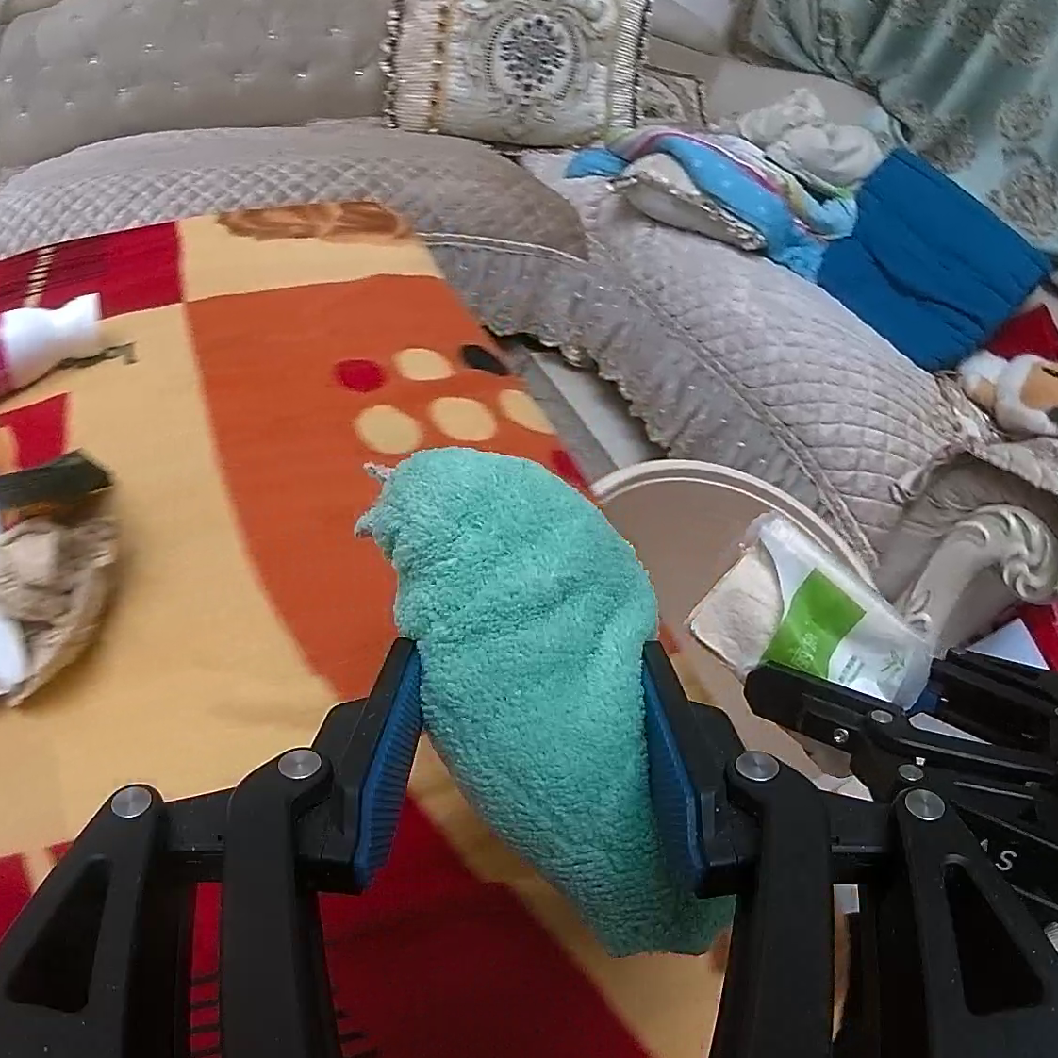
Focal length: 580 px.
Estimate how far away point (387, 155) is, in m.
0.96
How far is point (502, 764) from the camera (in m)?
0.10
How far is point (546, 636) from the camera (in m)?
0.10
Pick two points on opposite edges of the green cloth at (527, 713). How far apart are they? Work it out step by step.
Actual size ≈ 4.3 cm
Opposite edges: (434, 746), (643, 674)
Size in the image = sqrt((643 - 434)^2 + (746 - 674)^2) = 221 px
